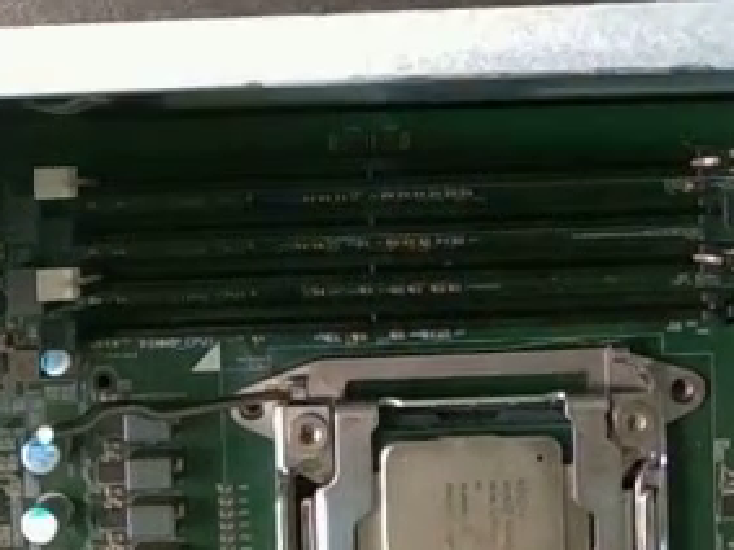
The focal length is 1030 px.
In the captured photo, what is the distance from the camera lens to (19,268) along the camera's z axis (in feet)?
0.73

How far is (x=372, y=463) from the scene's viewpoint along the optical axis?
221 millimetres

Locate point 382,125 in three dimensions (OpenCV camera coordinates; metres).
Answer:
(0.003, -0.033, 0.221)

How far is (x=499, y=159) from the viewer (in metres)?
0.22

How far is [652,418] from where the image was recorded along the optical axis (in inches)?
8.61

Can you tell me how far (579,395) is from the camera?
21.9 cm

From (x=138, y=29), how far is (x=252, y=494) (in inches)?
6.61

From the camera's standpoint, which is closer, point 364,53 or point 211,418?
point 364,53

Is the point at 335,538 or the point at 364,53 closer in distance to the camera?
the point at 364,53

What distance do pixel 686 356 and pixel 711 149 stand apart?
4.6cm

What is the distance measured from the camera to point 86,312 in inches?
8.76

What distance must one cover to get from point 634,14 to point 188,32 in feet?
0.11

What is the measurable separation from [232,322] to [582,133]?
86 mm

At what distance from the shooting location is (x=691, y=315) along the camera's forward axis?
221mm

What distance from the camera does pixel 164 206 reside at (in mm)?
221

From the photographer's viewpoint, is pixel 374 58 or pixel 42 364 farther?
pixel 42 364

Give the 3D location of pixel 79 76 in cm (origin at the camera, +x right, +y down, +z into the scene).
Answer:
(-2.1, -1.5, 7.4)

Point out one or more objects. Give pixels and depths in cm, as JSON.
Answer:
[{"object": "cpu cover", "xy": [307, 507], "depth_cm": 22.3}]
